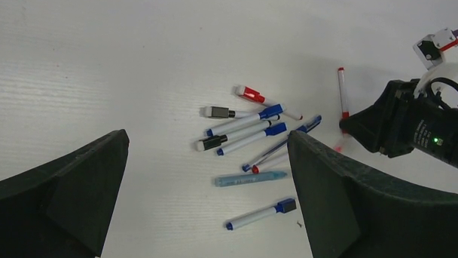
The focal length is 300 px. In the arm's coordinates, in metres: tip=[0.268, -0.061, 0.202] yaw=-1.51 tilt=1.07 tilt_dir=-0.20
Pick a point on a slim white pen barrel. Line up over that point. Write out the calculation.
Slim white pen barrel: pixel (237, 222)
Spot straight below the gripper: (138, 138)
Offset right in the picture ≈ 0.123 m
Offset up in the picture ≈ -0.104 m
Picture right, in the arm's axes = (cos(yaw), sin(yaw)) = (cos(-1.51), sin(-1.51)) = (0.061, -0.998)
Picture up, in the arm's axes = (-sin(yaw), cos(yaw)) = (0.998, 0.061)
Move = offset right × picture right + offset up × picture up = 0.123 × (0.061, -0.998) + (-0.104) × (0.998, 0.061) = (-0.096, -0.129) m
Target = tip + move = (0.268, -0.061) + (-0.096, -0.129) = (0.172, -0.190) m
Length of the move = √((-0.096)² + (-0.129)²) = 0.161 m
Lined up before the move (within 0.02 m)? 0.161 ≥ 0.02, so no
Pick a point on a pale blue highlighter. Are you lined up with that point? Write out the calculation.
Pale blue highlighter: pixel (237, 179)
Spot straight below the gripper: (138, 138)
Offset right in the picture ≈ 0.121 m
Offset up in the picture ≈ -0.050 m
Picture right, in the arm's axes = (cos(yaw), sin(yaw)) = (cos(-1.51), sin(-1.51)) = (0.061, -0.998)
Picture up, in the arm's axes = (-sin(yaw), cos(yaw)) = (0.998, 0.061)
Move = offset right × picture right + offset up × picture up = 0.121 × (0.061, -0.998) + (-0.050) × (0.998, 0.061) = (-0.043, -0.124) m
Target = tip + move = (0.268, -0.061) + (-0.043, -0.124) = (0.225, -0.185) m
Length of the move = √((-0.043)² + (-0.124)²) = 0.131 m
Lined up (within 0.02 m)? 0.131 ≥ 0.02, so no
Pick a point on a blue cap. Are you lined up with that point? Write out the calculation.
Blue cap: pixel (278, 109)
Spot straight below the gripper: (138, 138)
Offset right in the picture ≈ 0.173 m
Offset up in the picture ≈ 0.037 m
Picture right, in the arm's axes = (cos(yaw), sin(yaw)) = (cos(-1.51), sin(-1.51)) = (0.061, -0.998)
Picture up, in the arm's axes = (-sin(yaw), cos(yaw)) = (0.998, 0.061)
Move = offset right × picture right + offset up × picture up = 0.173 × (0.061, -0.998) + 0.037 × (0.998, 0.061) = (0.047, -0.170) m
Target = tip + move = (0.268, -0.061) + (0.047, -0.170) = (0.315, -0.231) m
Length of the move = √(0.047² + (-0.170)²) = 0.176 m
Lined up (within 0.02 m)? 0.176 ≥ 0.02, so no
